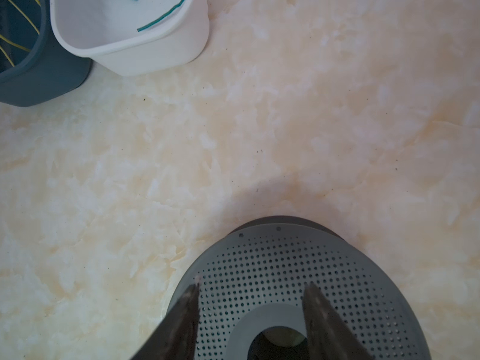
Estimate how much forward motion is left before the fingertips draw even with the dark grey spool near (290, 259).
0.050 metres ahead.
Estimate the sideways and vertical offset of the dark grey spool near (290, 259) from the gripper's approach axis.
Move 0.033 metres right and 0.031 metres down.
